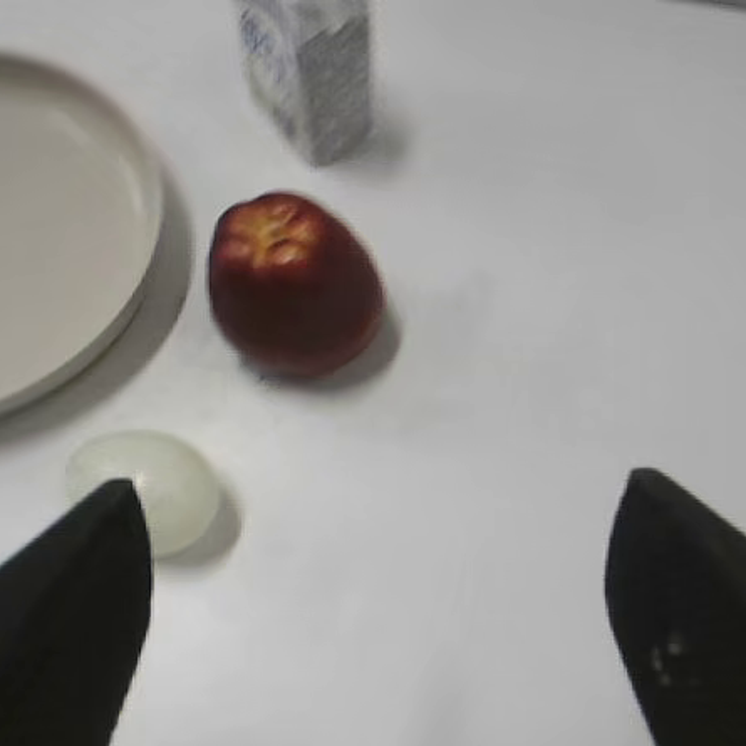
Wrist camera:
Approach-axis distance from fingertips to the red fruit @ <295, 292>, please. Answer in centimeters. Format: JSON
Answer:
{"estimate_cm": 16.3}
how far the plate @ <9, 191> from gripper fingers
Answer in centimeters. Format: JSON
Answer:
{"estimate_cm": 28.8}
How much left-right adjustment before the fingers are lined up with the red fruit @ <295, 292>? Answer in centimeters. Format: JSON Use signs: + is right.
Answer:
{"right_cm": -2.6}
